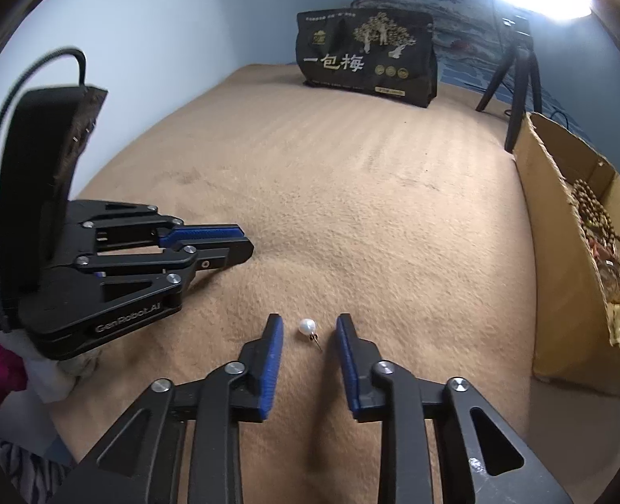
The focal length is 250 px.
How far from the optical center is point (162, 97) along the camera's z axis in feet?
1.25

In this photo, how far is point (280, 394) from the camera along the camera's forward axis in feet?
0.36

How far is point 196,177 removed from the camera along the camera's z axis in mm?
232

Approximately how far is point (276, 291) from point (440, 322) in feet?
0.32

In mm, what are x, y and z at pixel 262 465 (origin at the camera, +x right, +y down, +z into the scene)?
(-23, 105, 87)

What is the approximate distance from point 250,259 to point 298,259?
3.2cm

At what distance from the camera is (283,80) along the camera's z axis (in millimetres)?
416

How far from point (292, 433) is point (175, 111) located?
587 millimetres

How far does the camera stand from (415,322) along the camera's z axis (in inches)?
4.77

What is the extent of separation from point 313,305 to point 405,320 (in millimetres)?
51

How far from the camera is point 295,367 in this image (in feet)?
0.38

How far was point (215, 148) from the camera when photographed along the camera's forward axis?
0.867 feet

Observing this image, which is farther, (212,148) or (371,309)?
(212,148)

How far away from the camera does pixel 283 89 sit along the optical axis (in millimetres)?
378

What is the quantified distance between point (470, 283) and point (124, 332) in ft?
0.61

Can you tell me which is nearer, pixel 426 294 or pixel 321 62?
pixel 426 294

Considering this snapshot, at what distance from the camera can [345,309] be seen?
0.432 ft

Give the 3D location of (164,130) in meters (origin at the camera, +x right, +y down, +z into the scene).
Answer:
(-0.261, -0.220, 0.353)

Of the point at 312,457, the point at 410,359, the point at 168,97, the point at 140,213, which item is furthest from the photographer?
the point at 168,97

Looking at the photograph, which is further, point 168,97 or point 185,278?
point 168,97

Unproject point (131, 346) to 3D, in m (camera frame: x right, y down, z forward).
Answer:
(-0.126, 0.066, 0.132)

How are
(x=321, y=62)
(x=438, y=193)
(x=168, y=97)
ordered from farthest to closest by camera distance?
(x=168, y=97) → (x=321, y=62) → (x=438, y=193)

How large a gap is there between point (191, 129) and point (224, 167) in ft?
0.55
